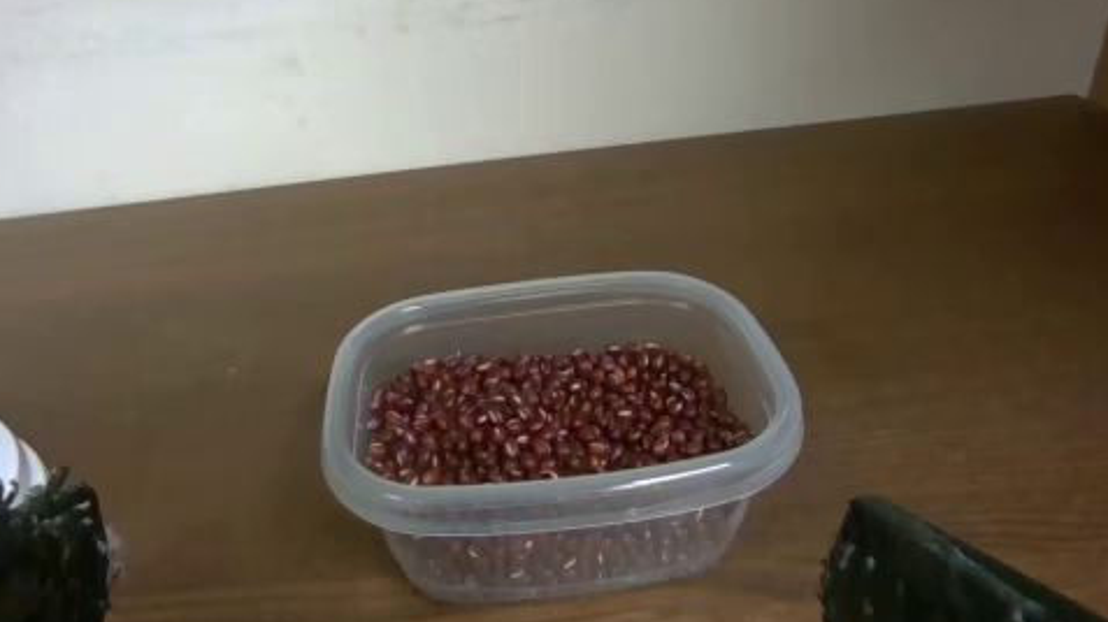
Width of the bowl seen at <516, 541> please. In cm, please. Answer in JSON.
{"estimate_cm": 15.4}
What's the distance to the bowl seen at <516, 541> from the camera position? In cm, please. Answer in JSON.
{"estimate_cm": 24.2}
